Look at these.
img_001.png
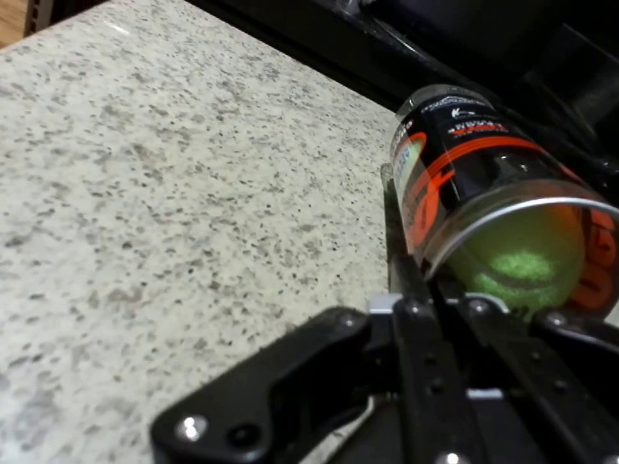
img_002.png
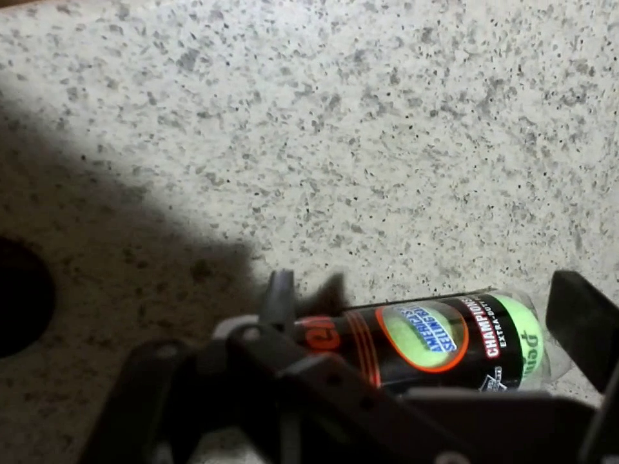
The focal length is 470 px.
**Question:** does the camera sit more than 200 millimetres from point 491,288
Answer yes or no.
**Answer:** Yes

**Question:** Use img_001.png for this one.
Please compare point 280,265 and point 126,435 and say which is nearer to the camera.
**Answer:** Point 126,435

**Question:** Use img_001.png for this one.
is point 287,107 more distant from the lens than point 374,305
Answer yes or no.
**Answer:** Yes

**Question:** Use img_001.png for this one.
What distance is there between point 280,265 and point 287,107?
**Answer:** 171 millimetres

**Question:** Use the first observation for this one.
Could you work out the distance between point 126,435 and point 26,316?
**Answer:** 47 millimetres

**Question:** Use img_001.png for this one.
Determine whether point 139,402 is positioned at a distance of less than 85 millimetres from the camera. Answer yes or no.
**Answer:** No

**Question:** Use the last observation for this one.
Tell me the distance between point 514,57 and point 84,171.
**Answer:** 286 millimetres

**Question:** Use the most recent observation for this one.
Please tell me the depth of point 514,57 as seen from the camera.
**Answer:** 320 millimetres

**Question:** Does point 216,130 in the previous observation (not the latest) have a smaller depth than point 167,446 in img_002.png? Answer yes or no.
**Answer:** No

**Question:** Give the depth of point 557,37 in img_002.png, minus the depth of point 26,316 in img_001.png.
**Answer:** 181 millimetres

